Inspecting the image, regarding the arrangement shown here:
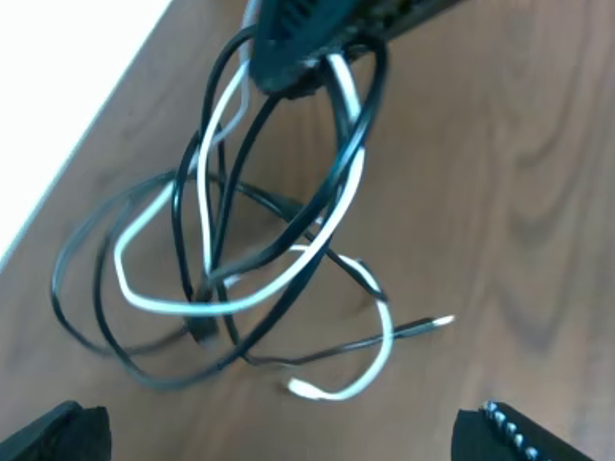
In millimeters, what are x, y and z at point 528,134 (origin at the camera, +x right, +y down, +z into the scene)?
(205, -89, 492)

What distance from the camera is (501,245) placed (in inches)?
17.07

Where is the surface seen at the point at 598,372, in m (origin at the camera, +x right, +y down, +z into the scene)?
(0.201, 0.099, 0.360)

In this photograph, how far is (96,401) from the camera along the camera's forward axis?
0.443 m

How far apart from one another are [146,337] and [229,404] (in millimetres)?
110

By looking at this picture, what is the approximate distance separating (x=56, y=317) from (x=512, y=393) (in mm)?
426

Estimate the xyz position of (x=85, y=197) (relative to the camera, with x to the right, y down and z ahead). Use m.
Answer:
(-0.265, -0.039, 0.603)

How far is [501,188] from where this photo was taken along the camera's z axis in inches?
18.31

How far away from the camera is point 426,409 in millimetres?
374

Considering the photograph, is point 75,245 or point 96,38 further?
point 96,38

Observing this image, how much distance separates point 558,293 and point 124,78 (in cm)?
61.6

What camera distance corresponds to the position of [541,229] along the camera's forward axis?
1.421 feet

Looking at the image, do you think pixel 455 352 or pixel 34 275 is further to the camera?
pixel 34 275

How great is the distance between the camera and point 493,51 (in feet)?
1.855

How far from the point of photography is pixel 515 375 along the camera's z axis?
372mm

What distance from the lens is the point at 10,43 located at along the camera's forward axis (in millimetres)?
573

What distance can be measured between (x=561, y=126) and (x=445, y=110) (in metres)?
0.108

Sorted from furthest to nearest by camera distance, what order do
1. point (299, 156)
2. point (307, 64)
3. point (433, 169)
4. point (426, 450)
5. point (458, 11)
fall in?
1. point (458, 11)
2. point (299, 156)
3. point (433, 169)
4. point (426, 450)
5. point (307, 64)

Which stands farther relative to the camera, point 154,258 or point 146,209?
point 146,209

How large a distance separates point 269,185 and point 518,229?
0.243 meters

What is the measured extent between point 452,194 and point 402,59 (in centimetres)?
20.2

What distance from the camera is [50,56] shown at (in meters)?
0.623

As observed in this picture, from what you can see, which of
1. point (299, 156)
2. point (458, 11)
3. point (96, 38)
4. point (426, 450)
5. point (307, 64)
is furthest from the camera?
point (96, 38)
